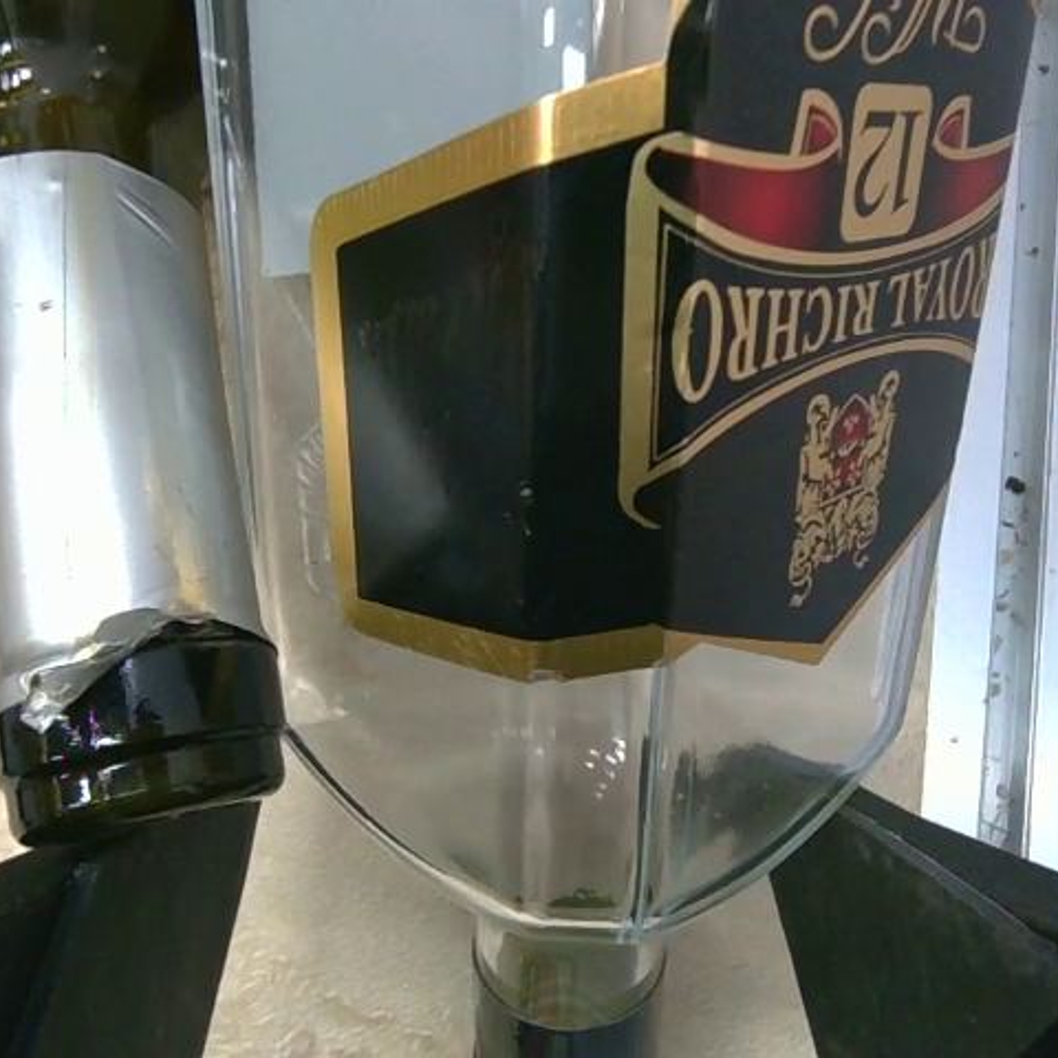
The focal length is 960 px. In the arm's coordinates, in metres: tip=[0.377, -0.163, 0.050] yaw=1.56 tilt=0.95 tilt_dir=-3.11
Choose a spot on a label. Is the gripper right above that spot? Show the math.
Label: pixel (655, 287)
Spot straight below the gripper: (504, 776)
Error right in the picture ~ 0.016 m
Error up in the picture ~ 0.034 m
Picture right, in the arm's axes = (cos(yaw), sin(yaw)) = (cos(1.56), sin(1.56)) = (0.011, 1.000)
Picture up, in the arm's axes = (-sin(yaw), cos(yaw)) = (-1.000, 0.011)
Move = error right * picture right + error up * picture up = 0.016 * (0.011, 1.000) + 0.034 * (-1.000, 0.011) = (-0.034, 0.016) m
New position = tip + move = (0.377, -0.163) + (-0.034, 0.016) = (0.343, -0.147) m
Distance to move = sqrt((-0.034)**2 + 0.016**2) = 0.038 m
Lined up (within 0.02 m)? 0.038 >= 0.02, so no
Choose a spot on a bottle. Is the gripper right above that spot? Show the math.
Bottle: pixel (31, 98)
Spot straight below the gripper: (504, 776)
Error right in the picture ~ -0.038 m
Error up in the picture ~ 0.061 m
Picture right, in the arm's axes = (cos(yaw), sin(yaw)) = (cos(1.56), sin(1.56)) = (0.011, 1.000)
Picture up, in the arm's axes = (-sin(yaw), cos(yaw)) = (-1.000, 0.011)
Move = error right * picture right + error up * picture up = -0.038 * (0.011, 1.000) + 0.061 * (-1.000, 0.011) = (-0.061, -0.037) m
New position = tip + move = (0.377, -0.163) + (-0.061, -0.037) = (0.316, -0.200) m
Distance to move = sqrt((-0.061)**2 + (-0.037)**2) = 0.071 m
Lined up (within 0.02 m)? 0.071 >= 0.02, so no
